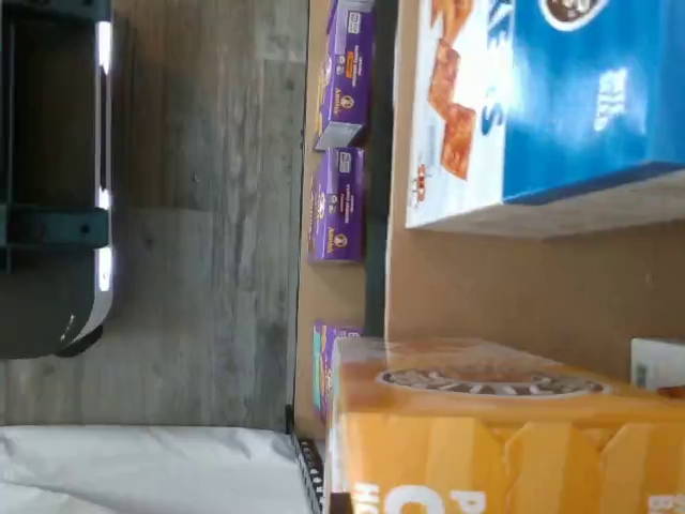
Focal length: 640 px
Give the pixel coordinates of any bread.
can't see any bread

